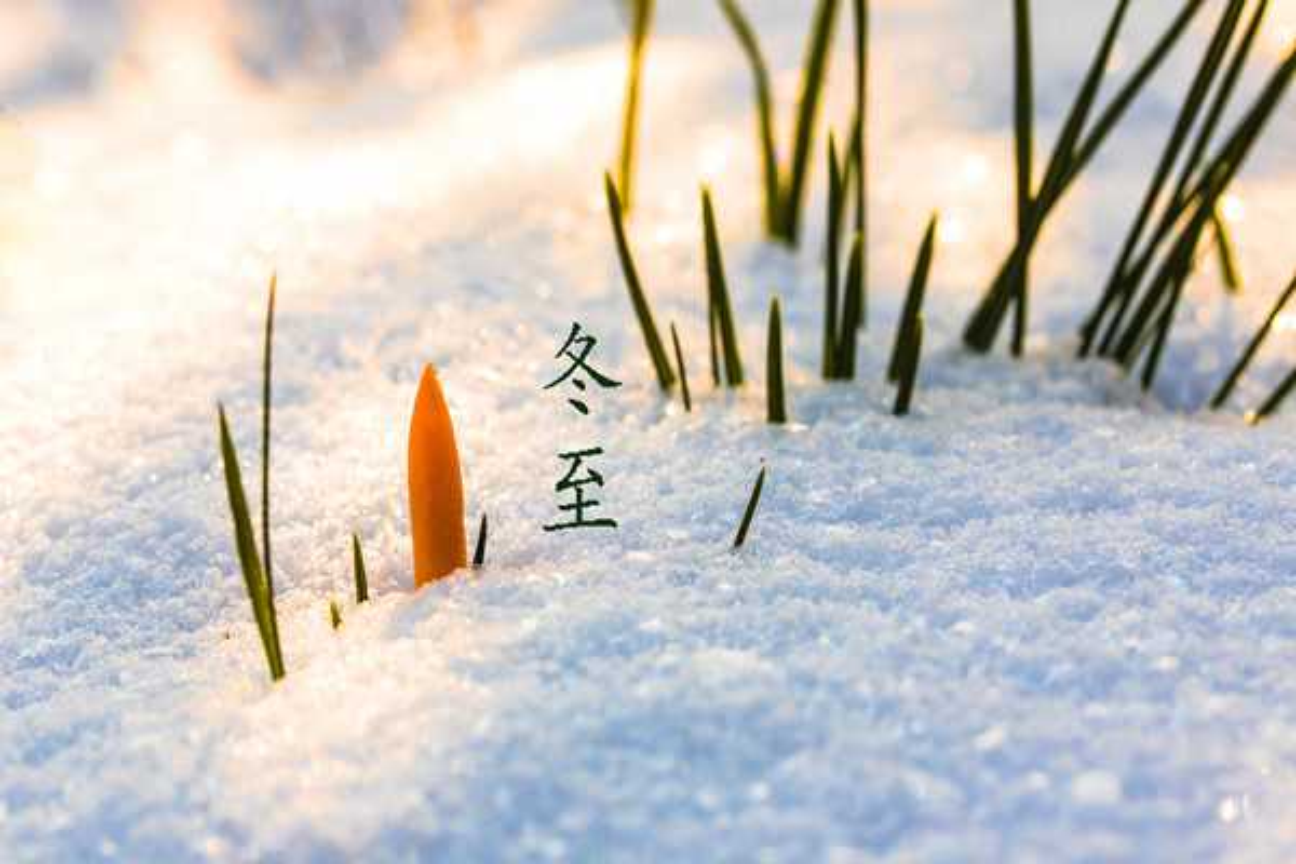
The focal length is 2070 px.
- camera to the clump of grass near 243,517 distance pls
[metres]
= 0.314
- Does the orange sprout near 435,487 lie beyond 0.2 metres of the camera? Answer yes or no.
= yes
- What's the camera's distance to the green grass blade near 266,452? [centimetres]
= 30.5
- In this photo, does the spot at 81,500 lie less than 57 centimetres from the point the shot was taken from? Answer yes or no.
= yes
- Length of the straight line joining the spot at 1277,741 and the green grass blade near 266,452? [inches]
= 6.0
